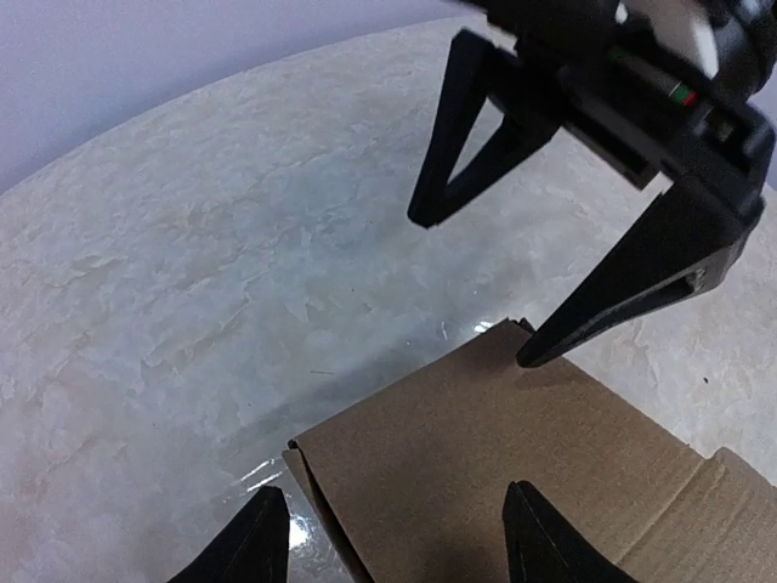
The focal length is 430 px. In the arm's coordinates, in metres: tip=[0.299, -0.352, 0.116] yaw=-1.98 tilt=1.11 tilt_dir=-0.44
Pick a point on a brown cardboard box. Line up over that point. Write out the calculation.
Brown cardboard box: at (406, 474)
Going straight down, the gripper lands at: (389, 520)
Offset right in the picture: about 0.006 m
Offset up in the picture: about 0.016 m
Picture right, in the arm's axes = (cos(yaw), sin(yaw)) = (cos(-1.98), sin(-1.98)) = (-0.398, -0.917)
Picture up, in the arm's axes = (-sin(yaw), cos(yaw)) = (0.917, -0.398)
Move = offset right * picture right + offset up * picture up = 0.006 * (-0.398, -0.917) + 0.016 * (0.917, -0.398) = (0.012, -0.012) m
New position = tip + move = (0.299, -0.352) + (0.012, -0.012) = (0.311, -0.364) m
Length of the move = sqrt(0.012^2 + (-0.012)^2) = 0.017 m
Lined up before moving (within 0.02 m)? 0.017 < 0.02, so yes
